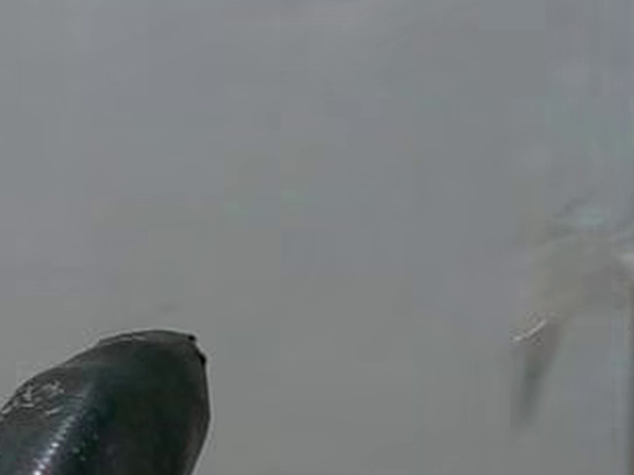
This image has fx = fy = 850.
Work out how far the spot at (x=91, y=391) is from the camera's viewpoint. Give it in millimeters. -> Roughly 78 millimeters from the viewpoint.
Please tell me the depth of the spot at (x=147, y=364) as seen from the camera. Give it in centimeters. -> It's roughly 8.7 centimeters from the lens.
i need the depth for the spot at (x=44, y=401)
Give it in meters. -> That's 0.076 meters.
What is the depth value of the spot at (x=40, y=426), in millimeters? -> The camera is 72 millimeters from the spot at (x=40, y=426).
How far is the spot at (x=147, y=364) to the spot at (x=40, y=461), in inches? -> That's roughly 0.8 inches.
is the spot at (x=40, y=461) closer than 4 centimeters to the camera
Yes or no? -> No
